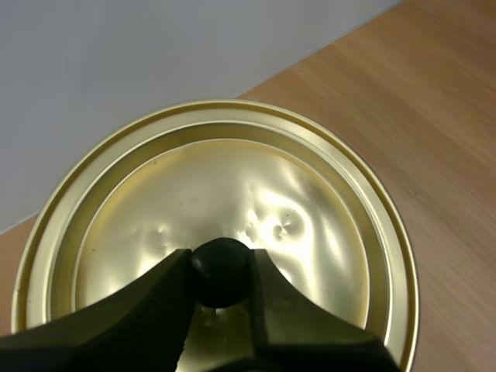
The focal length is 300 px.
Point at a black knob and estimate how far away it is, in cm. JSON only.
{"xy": [219, 261], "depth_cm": 11.7}
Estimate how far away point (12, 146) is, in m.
0.279
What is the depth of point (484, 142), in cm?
37.9
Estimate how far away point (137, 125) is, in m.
0.146
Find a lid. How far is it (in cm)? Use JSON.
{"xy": [195, 173], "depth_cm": 15.1}
